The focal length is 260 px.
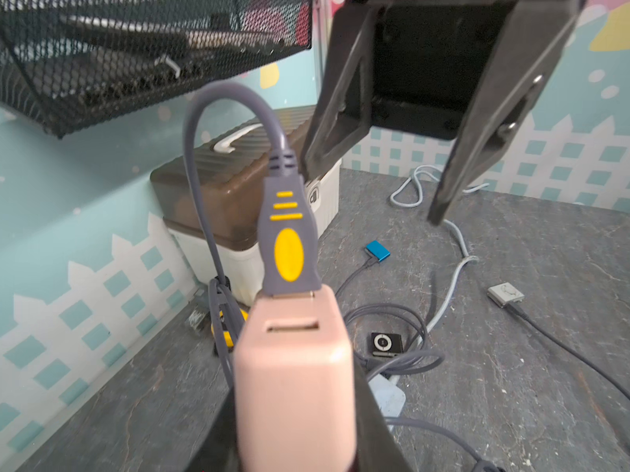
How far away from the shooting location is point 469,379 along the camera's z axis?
0.349 metres

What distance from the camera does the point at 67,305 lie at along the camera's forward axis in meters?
0.341

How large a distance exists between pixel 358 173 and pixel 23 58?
0.718 meters

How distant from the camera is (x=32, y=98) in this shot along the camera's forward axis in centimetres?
15.9

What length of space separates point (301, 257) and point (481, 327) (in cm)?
42.0

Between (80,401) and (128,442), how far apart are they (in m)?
0.130

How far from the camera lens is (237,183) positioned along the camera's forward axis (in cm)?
32.5

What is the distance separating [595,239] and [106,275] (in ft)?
2.737

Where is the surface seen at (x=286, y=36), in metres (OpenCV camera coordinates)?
(-0.042, -0.273, 0.375)

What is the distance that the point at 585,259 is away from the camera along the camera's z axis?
48.5 cm

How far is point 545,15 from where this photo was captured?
0.103m

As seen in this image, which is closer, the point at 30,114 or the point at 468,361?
the point at 30,114

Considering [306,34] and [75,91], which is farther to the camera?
[306,34]

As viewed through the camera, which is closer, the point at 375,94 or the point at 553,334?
the point at 375,94

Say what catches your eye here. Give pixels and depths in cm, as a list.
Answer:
- pink charger block [295,388]: 5.4 cm
- grey-and-yellow USB plug [287,240]: 7.6 cm

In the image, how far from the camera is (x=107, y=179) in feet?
1.149

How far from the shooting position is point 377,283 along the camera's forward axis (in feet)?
1.556

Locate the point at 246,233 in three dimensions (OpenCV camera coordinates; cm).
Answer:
(-9.3, -0.4, 35.1)
